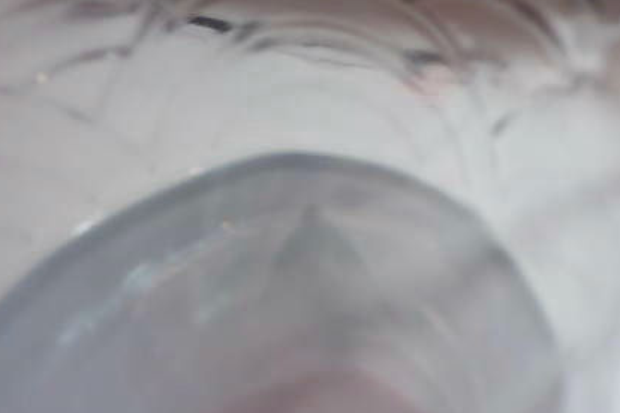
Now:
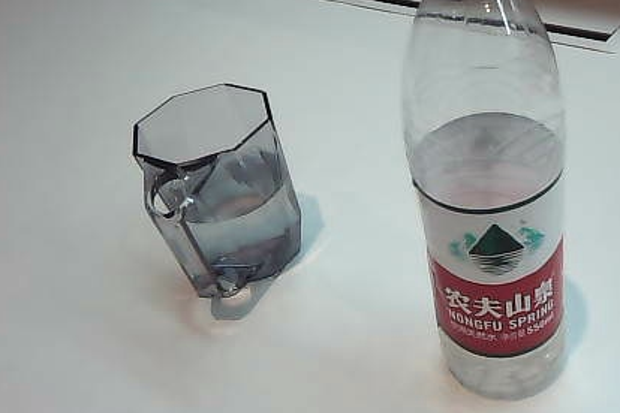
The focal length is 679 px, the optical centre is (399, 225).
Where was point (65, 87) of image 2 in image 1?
out of view
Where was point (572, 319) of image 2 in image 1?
out of view
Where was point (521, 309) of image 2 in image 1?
out of view
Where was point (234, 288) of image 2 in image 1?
out of view
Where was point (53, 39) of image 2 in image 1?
out of view
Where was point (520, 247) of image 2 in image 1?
out of view
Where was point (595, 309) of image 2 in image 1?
out of view
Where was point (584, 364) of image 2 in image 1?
out of view
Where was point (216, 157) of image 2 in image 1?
out of view
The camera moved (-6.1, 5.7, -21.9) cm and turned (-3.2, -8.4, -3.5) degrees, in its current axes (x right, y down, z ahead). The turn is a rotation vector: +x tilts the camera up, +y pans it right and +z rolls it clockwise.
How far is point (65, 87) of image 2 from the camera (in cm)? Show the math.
Same point in image 1: out of view, so can't triangulate
Depth by eye ~ 68.9 cm
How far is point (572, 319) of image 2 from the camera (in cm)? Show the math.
Same point in image 1: out of view, so can't triangulate
Depth by eye ~ 37.5 cm
